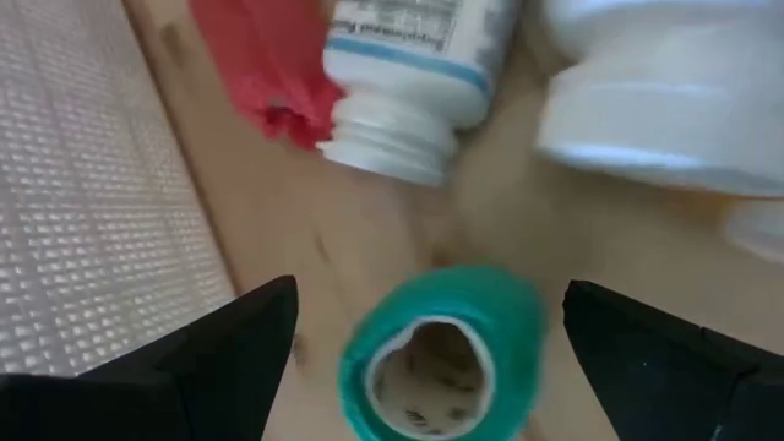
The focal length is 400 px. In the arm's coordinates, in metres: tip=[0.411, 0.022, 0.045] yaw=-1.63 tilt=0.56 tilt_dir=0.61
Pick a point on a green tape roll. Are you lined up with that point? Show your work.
Green tape roll: pixel (420, 396)
Going straight down, the gripper lands at: (432, 294)
Offset right in the picture ≈ -0.003 m
Offset up in the picture ≈ -0.027 m
Picture right, in the arm's axes = (cos(yaw), sin(yaw)) = (cos(-1.63), sin(-1.63)) = (-0.059, -0.998)
Picture up, in the arm's axes = (-sin(yaw), cos(yaw)) = (0.998, -0.059)
Move = offset right · picture right + offset up · picture up = -0.003 · (-0.059, -0.998) + (-0.027) · (0.998, -0.059) = (-0.027, 0.005) m
New position = tip + move = (0.411, 0.022) + (-0.027, 0.005) = (0.384, 0.027) m
Length of the move = √((-0.027)² + 0.005²) = 0.027 m
Lined up (within 0.02 m)? 0.027 ≥ 0.02, so no
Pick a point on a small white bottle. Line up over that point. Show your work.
Small white bottle: pixel (414, 50)
Going straight down, the gripper lands at: (432, 294)
Offset right in the picture ≈ -0.004 m
Offset up in the picture ≈ 0.071 m
Picture right, in the arm's axes = (cos(yaw), sin(yaw)) = (cos(-1.63), sin(-1.63)) = (-0.059, -0.998)
Picture up, in the arm's axes = (-sin(yaw), cos(yaw)) = (0.998, -0.059)
Move = offset right · picture right + offset up · picture up = -0.004 · (-0.059, -0.998) + 0.071 · (0.998, -0.059) = (0.071, 0.000) m
New position = tip + move = (0.411, 0.022) + (0.071, 0.000) = (0.482, 0.022) m
Length of the move = √(0.071² + 0.000²) = 0.071 m
Lined up already (within 0.02 m)? 0.071 ≥ 0.02, so no
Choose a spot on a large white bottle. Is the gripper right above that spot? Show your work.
Large white bottle: pixel (665, 109)
Going straight down, the gripper lands at: (432, 294)
Offset right in the picture ≈ 0.057 m
Offset up in the picture ≈ 0.042 m
Picture right, in the arm's axes = (cos(yaw), sin(yaw)) = (cos(-1.63), sin(-1.63)) = (-0.059, -0.998)
Picture up, in the arm's axes = (-sin(yaw), cos(yaw)) = (0.998, -0.059)
Move = offset right · picture right + offset up · picture up = 0.057 · (-0.059, -0.998) + 0.042 · (0.998, -0.059) = (0.039, -0.059) m
New position = tip + move = (0.411, 0.022) + (0.039, -0.059) = (0.450, -0.037) m
Length of the move = √(0.039² + (-0.059)²) = 0.071 m
Lined up (within 0.02 m)? 0.071 ≥ 0.02, so no
